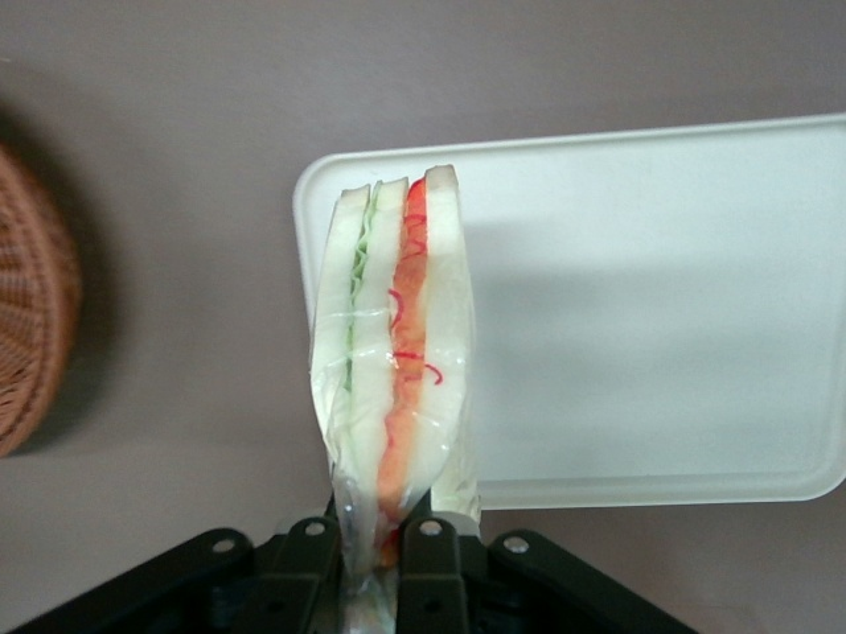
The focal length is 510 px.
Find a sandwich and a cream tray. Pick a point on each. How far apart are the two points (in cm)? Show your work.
Sandwich: at (394, 363), depth ~ 14.4 cm
Cream tray: at (660, 305), depth ~ 35.1 cm
Difference in the image plane ~ 17.1 cm
Depth difference = 35.1 - 14.4 = 20.7 cm
Distance = sqrt(difference in the image plane**2 + depth difference**2) = sqrt(17.1**2 + 20.7**2) = 26.8 cm
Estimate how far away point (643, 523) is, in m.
0.40
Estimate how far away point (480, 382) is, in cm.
37.5
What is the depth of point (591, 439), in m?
0.38
